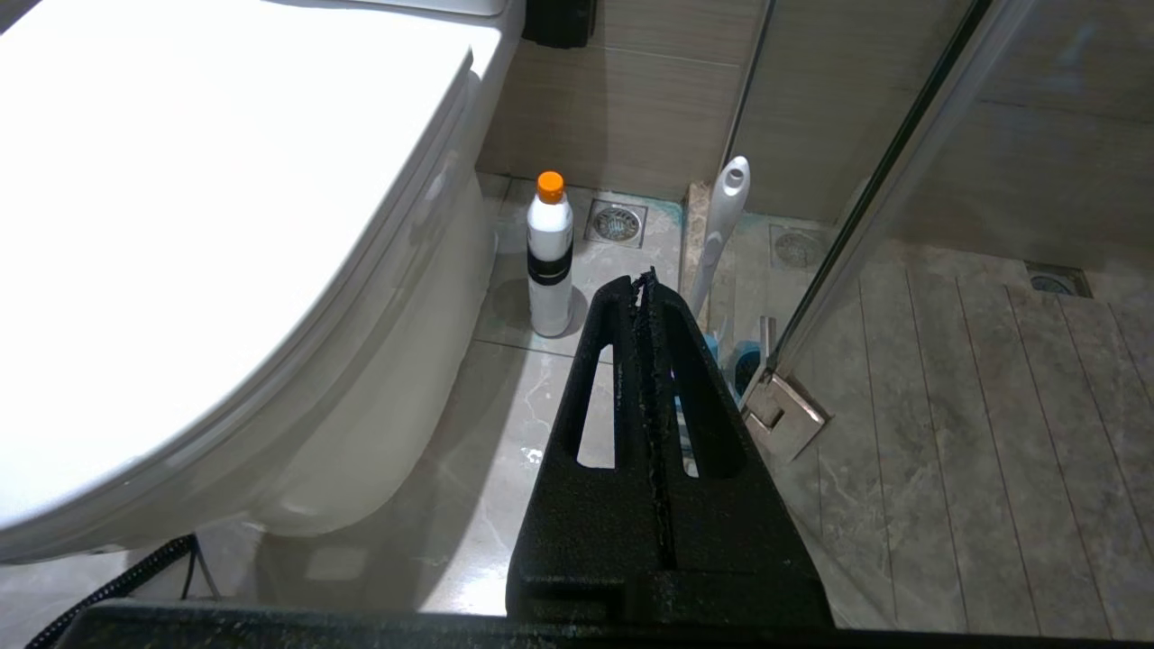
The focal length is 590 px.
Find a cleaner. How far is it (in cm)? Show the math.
Location: (549, 258)
Edges: (527, 254), (572, 254)
Apparent size = 572 - 527 = 45 px
Actual size ≈ 5.7 cm
Distance = focal length · actual size / apparent size = 590 · 5.7 / 45 = 74.7 cm
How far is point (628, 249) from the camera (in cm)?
99.9
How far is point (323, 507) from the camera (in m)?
0.66
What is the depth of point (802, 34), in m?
0.75
